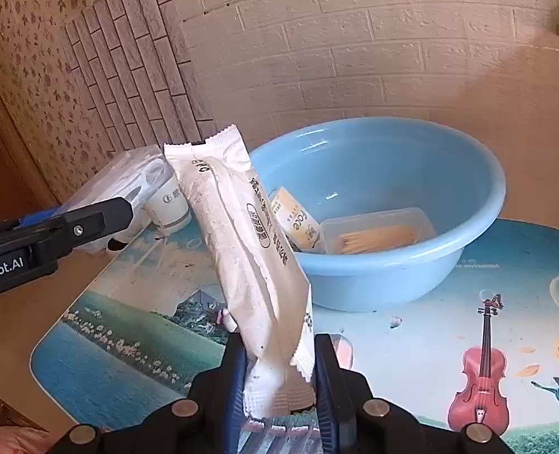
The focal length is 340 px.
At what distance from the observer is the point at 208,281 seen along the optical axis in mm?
363

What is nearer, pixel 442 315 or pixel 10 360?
pixel 442 315

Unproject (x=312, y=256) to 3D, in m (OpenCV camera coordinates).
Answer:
(0.020, 0.018, 0.204)

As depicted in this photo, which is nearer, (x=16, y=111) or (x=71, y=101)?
(x=71, y=101)

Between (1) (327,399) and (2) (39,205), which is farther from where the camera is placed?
(2) (39,205)

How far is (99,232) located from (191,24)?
2.762 feet

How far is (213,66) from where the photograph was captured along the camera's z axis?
2.783ft

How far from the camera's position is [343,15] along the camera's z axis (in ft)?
2.027

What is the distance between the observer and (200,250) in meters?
0.416

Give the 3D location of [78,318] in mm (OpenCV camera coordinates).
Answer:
(-253, 111, 366)

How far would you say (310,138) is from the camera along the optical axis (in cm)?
39.2

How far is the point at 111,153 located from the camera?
1.337m

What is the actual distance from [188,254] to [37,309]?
158.7 cm

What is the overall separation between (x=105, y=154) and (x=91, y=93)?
0.308m

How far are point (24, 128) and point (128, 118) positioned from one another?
1.121 metres

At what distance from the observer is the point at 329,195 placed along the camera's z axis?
1.329 feet

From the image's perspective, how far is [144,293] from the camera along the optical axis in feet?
1.225
